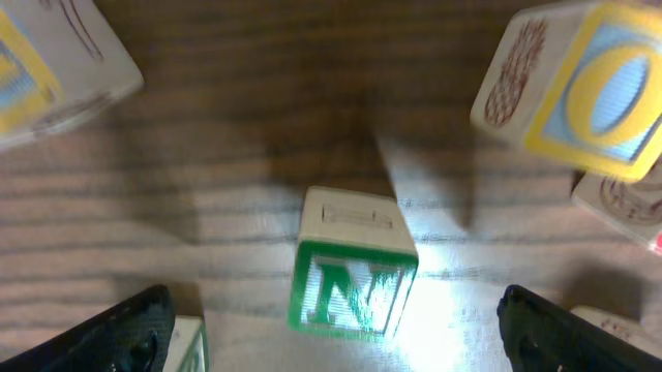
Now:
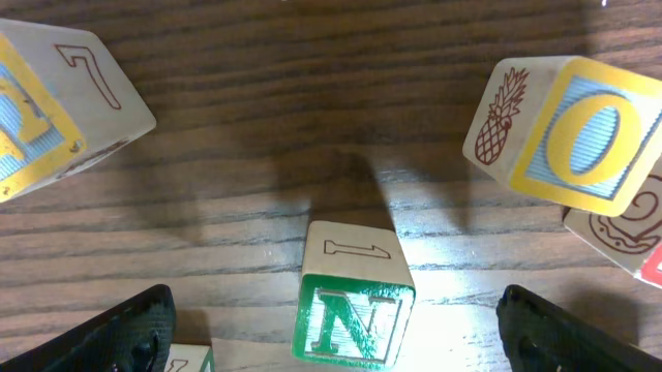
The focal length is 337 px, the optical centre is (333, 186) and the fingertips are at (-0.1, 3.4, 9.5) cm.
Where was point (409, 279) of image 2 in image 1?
[411, 249]
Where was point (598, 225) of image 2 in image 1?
[610, 196]
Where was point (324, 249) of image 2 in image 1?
[322, 216]
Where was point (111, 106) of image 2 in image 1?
[90, 53]
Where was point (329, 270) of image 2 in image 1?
[327, 239]
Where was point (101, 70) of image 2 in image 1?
[80, 16]
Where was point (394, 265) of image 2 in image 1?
[396, 234]
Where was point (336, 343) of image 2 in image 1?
[334, 314]
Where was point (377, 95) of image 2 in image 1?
[380, 52]
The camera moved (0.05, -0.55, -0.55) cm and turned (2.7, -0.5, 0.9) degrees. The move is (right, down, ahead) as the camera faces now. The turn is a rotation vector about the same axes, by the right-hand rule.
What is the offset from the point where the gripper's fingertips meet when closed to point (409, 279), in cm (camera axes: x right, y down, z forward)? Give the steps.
Match in image 1: (411, 249)
Lens distortion: small
With the camera's turn undone = (411, 249) rotated by (-2.7, 0.5, -0.9) degrees = (416, 264)
Shift in y = 264 - 279 = -15 px
Pixels from centre = 264 - 186 = 78 px
Depth = (focal length · move down - pixels from centre · move ahead) / shift = (337 · (-0.55) - 78 · (-0.55)) / (-15) = (-185.35 - (-42.9)) / (-15) = -142.45 / (-15) = 9.5 cm
Right of the camera = (x - centre x) · depth / focal length = (409 - 333) · 9.5 / 337 = 2.1 cm
Down from the camera = (y - centre y) · depth / focal length = (279 - 186) · 9.5 / 337 = 2.6 cm
Offset = (right, down, depth) - fingertips = (2.1, 2.6, 9.5) - (-0.1, 3.4, 9.5) = (2.2, -0.8, 0.0) cm
Between the fingers? maybe
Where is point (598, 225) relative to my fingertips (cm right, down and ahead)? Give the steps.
Match in image 1: (610, 196)
Lens distortion: small
With the camera's turn undone = (610, 196) rotated by (-2.7, 0.5, -0.9) degrees = (616, 208)
Shift in x = 616 - 598 = 18 px
Pixels from centre = 616 - 333 = 283 px
Depth = (focal length · move right - pixels from centre · move ahead) / shift = (337 · 0.05 - 283 · (-0.55)) / 18 = (16.85 - (-155.65)) / 18 = 172.5 / 18 = 9.6 cm
Right of the camera = (x - centre x) · depth / focal length = (598 - 333) · 9.6 / 337 = 7.5 cm
Down from the camera = (y - centre y) · depth / focal length = (225 - 186) · 9.6 / 337 = 1.1 cm
Offset = (right, down, depth) - fingertips = (7.5, 1.1, 9.6) - (-0.1, 3.4, 9.5) = (7.6, -2.3, 0.1) cm
Between the fingers? no
